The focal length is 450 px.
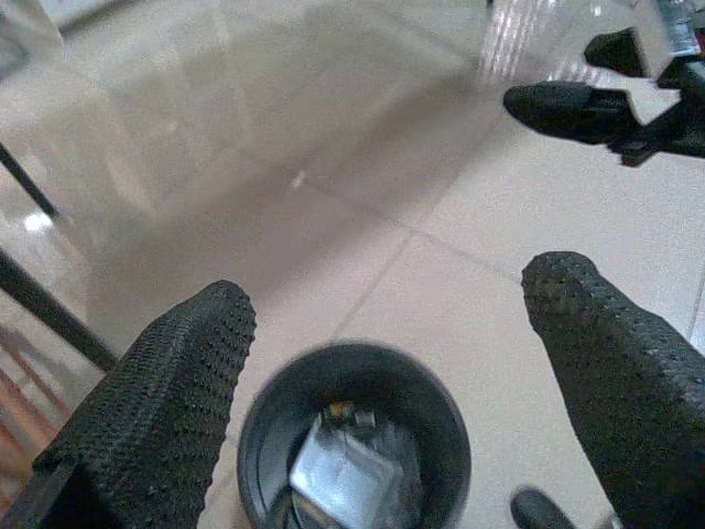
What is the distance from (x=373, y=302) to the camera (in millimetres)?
848

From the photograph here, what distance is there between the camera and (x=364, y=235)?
93.0 centimetres

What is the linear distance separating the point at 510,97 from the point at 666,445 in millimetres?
237

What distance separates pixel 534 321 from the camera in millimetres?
104

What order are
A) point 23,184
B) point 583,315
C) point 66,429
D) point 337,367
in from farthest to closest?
point 23,184, point 337,367, point 583,315, point 66,429

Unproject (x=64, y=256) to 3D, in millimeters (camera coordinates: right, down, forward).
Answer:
(-595, -15, 913)

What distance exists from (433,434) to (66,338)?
0.449 metres

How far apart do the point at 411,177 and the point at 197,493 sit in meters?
0.977

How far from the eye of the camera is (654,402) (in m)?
0.063

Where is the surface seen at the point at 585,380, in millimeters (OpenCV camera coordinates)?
(41, 21, 80)

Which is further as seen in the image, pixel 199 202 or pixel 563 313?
pixel 199 202

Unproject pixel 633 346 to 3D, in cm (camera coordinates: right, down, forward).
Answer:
(4.3, 1.3, 6.9)

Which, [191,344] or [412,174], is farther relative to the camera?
[412,174]

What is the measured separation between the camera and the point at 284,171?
103.0 cm

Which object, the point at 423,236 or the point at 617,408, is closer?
the point at 617,408

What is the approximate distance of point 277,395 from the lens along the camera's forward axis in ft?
1.711

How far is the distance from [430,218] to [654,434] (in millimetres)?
902

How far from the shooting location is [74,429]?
61 millimetres

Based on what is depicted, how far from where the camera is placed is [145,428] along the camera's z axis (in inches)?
2.40

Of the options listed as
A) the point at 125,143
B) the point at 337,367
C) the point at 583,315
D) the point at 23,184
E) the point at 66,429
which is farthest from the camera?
the point at 125,143

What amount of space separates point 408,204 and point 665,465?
925 mm

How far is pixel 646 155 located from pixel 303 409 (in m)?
0.500

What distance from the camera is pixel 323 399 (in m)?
0.608
